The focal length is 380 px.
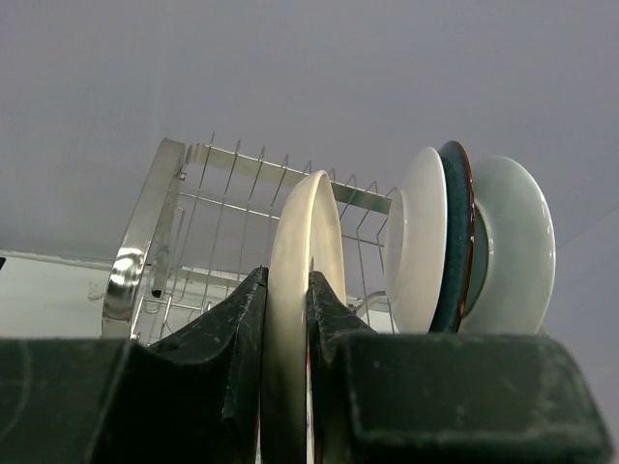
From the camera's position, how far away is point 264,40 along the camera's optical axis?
445mm

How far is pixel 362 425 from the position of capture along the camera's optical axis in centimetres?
3.0

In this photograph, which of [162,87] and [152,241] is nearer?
[152,241]

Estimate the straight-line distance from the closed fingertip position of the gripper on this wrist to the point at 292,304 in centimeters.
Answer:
2.9

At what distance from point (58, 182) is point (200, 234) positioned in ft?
0.745

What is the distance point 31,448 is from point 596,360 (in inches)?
35.41

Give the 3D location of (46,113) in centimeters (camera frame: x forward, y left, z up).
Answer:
(47.8, 32.5, 15.6)

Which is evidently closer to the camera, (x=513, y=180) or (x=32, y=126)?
(x=513, y=180)

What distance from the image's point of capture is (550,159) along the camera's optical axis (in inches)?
23.87

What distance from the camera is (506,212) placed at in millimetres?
334

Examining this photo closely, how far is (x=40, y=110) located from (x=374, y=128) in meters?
0.441

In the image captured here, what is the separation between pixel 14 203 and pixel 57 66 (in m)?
0.266

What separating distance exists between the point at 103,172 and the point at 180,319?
284 mm

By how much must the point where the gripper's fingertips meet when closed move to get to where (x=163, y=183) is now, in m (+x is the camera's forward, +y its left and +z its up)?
(0.173, 0.112, 0.061)

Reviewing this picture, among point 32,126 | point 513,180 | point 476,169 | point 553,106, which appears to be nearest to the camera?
point 513,180

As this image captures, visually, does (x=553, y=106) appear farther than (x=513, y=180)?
Yes

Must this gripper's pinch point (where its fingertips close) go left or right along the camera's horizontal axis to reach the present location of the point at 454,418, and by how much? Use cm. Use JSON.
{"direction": "right", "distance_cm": 1.7}

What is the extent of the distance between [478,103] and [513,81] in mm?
48

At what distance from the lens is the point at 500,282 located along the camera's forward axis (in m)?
0.327

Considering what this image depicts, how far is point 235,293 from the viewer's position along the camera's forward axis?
0.114 meters

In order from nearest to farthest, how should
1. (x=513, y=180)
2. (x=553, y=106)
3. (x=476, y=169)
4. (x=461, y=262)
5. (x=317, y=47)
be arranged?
(x=461, y=262) < (x=513, y=180) < (x=476, y=169) < (x=317, y=47) < (x=553, y=106)

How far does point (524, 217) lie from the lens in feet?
1.039

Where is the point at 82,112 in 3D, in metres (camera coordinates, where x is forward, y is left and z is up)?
(0.484, 0.283, 0.159)

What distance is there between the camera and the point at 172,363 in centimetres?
4.2

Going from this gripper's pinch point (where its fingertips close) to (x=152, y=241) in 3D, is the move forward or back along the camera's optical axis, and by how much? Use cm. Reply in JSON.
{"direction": "forward", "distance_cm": 13.7}

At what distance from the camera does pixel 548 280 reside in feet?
0.968

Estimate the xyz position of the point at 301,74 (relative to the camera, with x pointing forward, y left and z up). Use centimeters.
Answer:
(48.0, 0.1, 20.4)
